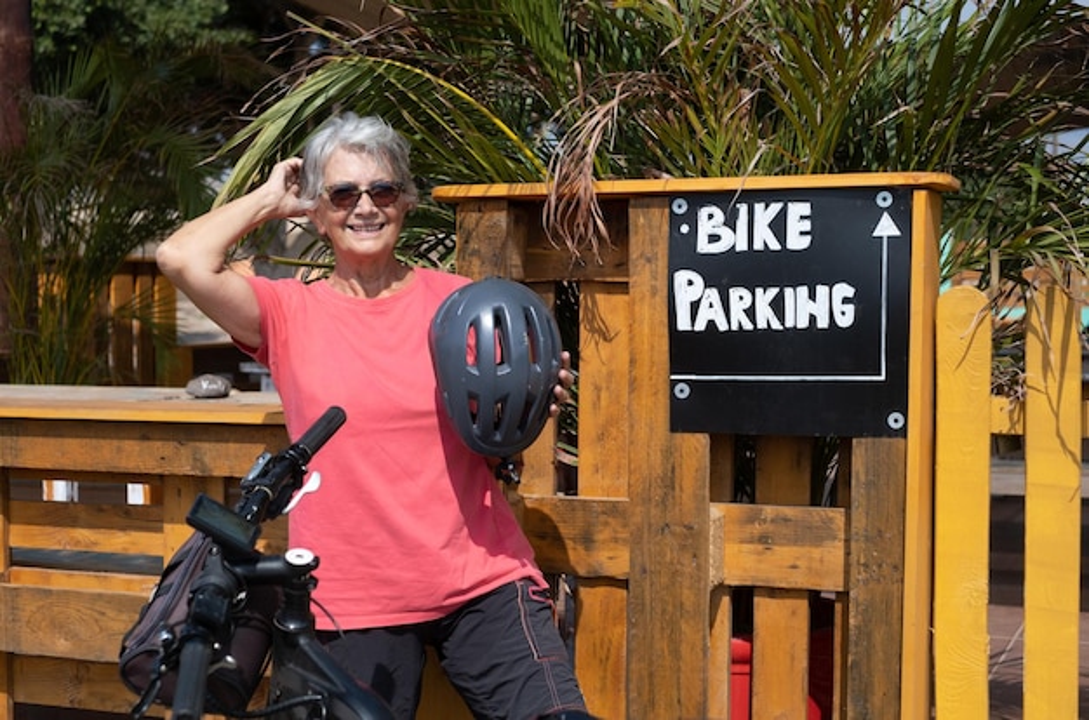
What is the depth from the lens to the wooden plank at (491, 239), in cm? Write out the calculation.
Edges: (489, 199), (489, 276)
Real size across the view: about 18.2 cm
Size in the image = 276 - 199 = 77 px
Focal length: about 1640 px
Depth = focal length * real size / size in the image = 1640 * 18.2 / 77 = 387.6 cm
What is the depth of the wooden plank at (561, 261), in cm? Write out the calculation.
Edges: (526, 238), (628, 238)
Real size across the view: about 24.1 cm
Size in the image = 628 - 526 = 102 px
Depth = focal length * real size / size in the image = 1640 * 24.1 / 102 = 387.5 cm
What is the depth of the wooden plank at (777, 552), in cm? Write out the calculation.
Edges: (709, 543), (846, 549)
Real size across the view: about 31.3 cm
Size in the image = sqrt((846 - 709)^2 + (549 - 543)^2) = 137 px
Depth = focal length * real size / size in the image = 1640 * 31.3 / 137 = 374.7 cm
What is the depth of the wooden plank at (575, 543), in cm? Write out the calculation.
Edges: (525, 533), (631, 533)
Real size across the view: about 25.1 cm
Size in the image = 631 - 525 = 106 px
Depth = focal length * real size / size in the image = 1640 * 25.1 / 106 = 388.3 cm
